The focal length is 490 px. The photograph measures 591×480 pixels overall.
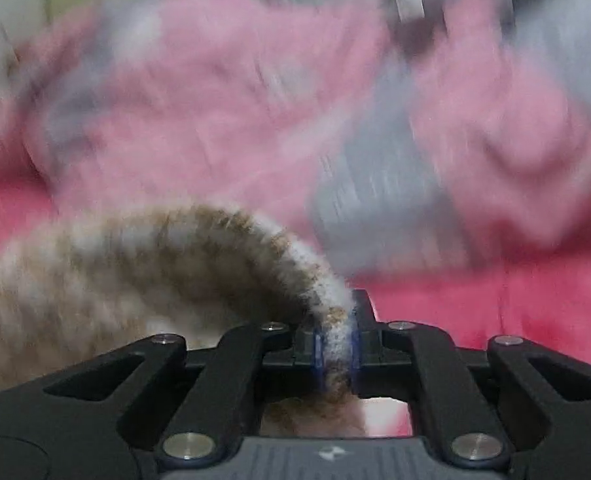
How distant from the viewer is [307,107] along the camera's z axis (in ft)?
2.385

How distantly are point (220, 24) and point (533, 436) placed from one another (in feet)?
2.909

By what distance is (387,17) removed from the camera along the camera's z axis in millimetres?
687

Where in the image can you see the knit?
(139, 257)

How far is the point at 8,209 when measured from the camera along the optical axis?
0.880m

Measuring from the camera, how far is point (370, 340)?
10.1cm

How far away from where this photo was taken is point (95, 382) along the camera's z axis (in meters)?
0.080

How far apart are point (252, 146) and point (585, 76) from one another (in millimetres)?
440

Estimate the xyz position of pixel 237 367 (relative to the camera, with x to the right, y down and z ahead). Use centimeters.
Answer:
(-1.0, 2.2, 8.4)

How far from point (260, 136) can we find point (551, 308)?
45.0 centimetres

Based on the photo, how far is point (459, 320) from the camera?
422 mm

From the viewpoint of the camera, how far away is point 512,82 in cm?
50.8

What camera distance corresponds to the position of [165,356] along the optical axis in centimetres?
8.7

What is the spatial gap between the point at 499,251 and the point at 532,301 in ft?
0.214

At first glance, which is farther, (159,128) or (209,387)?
(159,128)

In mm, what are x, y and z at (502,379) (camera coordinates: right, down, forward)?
(36, 25, 79)

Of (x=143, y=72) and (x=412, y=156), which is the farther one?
(x=143, y=72)

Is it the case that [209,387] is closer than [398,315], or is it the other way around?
[209,387]
